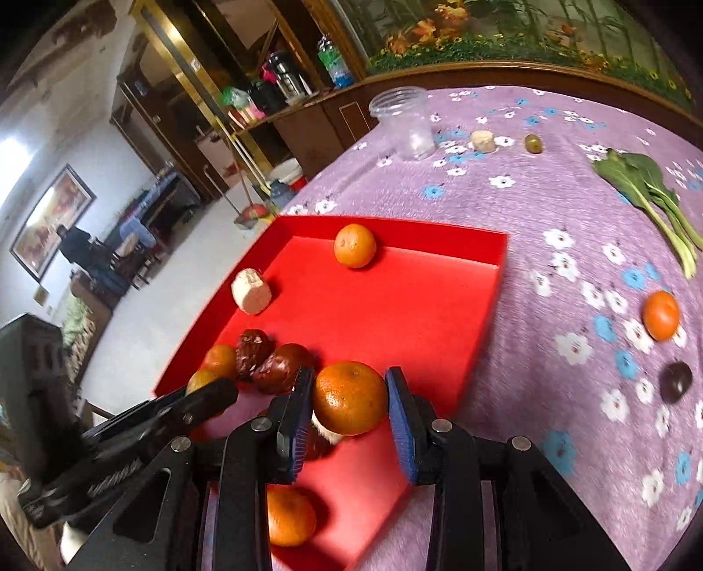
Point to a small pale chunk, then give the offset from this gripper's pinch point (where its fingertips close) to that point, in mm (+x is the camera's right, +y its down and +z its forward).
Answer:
[482,141], offset (158, -227, 117)

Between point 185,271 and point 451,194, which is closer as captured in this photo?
point 451,194

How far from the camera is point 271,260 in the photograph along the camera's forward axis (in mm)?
287

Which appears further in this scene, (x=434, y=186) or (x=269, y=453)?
(x=434, y=186)

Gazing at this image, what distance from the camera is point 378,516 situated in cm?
11.4

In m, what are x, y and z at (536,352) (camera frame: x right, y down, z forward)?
(0.112, 0.029, 0.130)

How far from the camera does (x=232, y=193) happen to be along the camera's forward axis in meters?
2.988

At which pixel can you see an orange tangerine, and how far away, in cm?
[349, 397], 10.4 cm

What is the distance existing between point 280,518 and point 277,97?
1.791 m

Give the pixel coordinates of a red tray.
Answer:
[492, 281]

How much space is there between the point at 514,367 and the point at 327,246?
0.654 ft

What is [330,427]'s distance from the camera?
0.105 metres

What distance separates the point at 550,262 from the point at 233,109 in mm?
2021

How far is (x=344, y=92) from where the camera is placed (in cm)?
105.5

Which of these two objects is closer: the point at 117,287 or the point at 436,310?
the point at 436,310

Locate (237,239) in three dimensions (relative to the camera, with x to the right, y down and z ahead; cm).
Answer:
(-93.1, -54.3, 211.8)

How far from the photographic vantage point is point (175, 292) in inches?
85.00

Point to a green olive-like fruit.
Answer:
[532,143]

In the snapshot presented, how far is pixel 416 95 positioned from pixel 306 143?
137.4 centimetres

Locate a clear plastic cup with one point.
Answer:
(404, 121)

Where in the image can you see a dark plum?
(675, 381)

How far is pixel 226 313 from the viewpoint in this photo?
25.7 centimetres

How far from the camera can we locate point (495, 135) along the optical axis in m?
0.268
